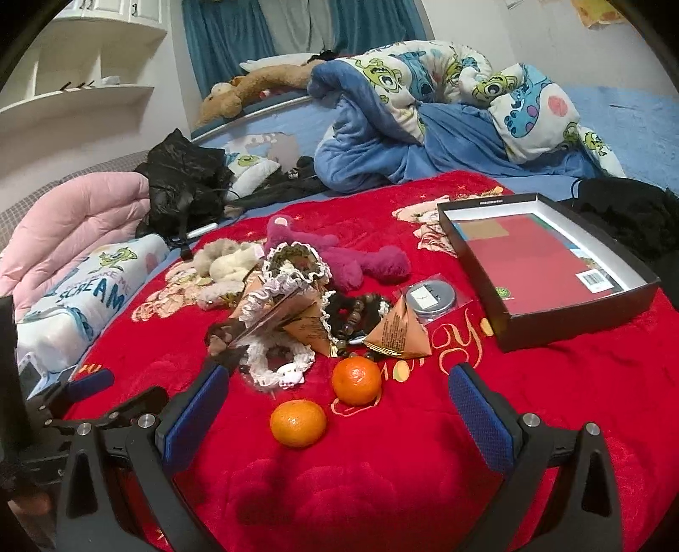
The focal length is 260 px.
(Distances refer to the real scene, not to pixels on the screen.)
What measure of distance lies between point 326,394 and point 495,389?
0.132 metres

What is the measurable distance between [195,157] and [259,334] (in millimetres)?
1246

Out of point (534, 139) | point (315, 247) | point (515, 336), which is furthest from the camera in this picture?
point (534, 139)

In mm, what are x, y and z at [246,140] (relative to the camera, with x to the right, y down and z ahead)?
(-506, -818, 1215)

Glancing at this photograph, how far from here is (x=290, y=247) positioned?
299 mm

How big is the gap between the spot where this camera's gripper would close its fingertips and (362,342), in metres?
0.093

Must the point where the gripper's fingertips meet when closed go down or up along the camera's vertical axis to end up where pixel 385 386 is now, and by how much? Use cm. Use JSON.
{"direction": "down", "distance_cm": 4.1}

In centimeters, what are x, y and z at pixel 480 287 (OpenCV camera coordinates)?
(13.8, -0.1, 22.8)

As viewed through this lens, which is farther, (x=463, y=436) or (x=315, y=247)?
(x=315, y=247)

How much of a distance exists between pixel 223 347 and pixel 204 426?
156mm

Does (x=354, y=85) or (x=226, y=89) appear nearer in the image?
(x=354, y=85)

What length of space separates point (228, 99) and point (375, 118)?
86.8cm

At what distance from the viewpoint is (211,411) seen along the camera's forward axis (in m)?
0.085

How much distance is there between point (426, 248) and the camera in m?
0.355

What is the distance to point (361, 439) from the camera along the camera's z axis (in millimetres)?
155

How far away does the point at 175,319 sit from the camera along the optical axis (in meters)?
0.352

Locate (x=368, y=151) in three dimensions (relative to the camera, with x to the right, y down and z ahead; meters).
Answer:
(0.104, -0.469, 0.808)

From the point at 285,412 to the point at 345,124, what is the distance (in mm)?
908

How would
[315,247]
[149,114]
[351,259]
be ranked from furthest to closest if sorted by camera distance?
1. [149,114]
2. [315,247]
3. [351,259]

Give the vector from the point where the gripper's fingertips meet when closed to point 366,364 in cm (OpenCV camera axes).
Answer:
(2.0, 2.0, 6.0)

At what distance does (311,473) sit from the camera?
13.9 centimetres

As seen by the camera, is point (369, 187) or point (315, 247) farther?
point (369, 187)

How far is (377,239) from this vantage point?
1.434ft

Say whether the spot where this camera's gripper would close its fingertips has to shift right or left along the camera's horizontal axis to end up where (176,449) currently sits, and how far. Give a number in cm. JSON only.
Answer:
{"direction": "left", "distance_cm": 5.0}

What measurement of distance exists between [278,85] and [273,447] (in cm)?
149.0

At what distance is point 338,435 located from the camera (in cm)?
16.3

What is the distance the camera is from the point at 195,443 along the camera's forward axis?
0.069 meters
